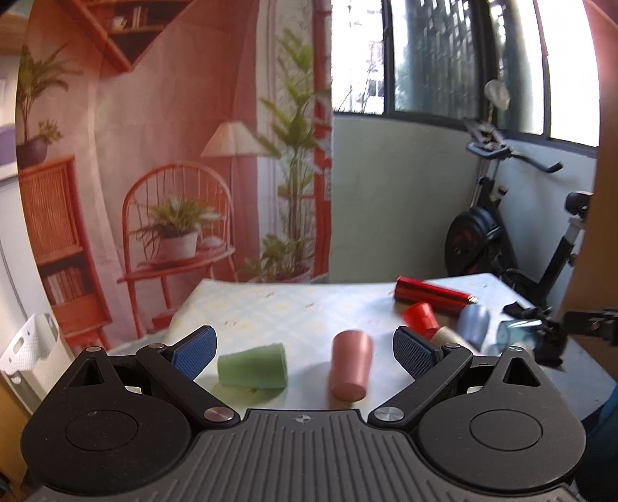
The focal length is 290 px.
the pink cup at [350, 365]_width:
6 cm
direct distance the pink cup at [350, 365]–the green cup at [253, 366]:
14 cm
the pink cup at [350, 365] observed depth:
41 cm
